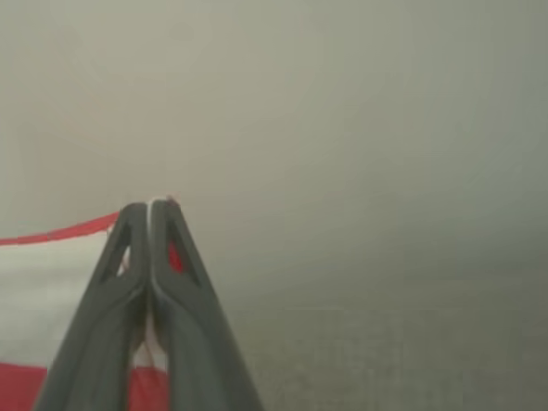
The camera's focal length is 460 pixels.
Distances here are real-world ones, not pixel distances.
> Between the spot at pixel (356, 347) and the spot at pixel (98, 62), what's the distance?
30.3 cm
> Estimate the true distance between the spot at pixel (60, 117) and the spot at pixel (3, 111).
6.3 cm
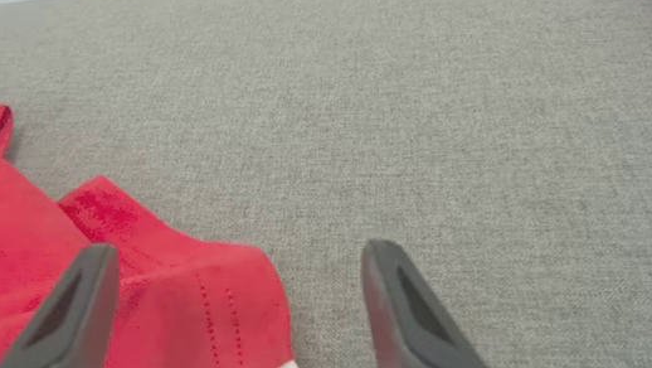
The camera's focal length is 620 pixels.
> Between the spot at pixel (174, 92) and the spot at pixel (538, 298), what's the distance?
17.8 cm
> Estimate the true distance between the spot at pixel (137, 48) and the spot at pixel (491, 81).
17.8 cm
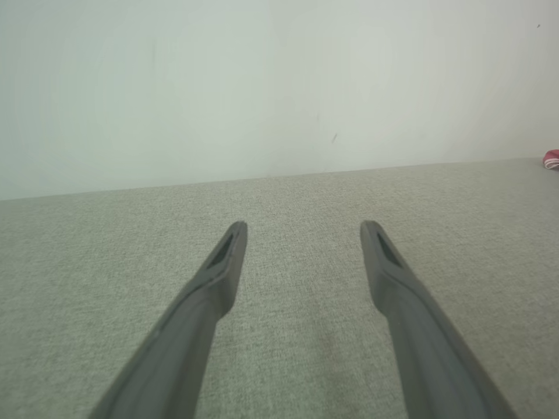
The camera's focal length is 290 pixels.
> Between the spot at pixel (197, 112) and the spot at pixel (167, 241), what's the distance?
29.4 cm
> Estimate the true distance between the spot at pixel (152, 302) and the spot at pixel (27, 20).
42.6 cm
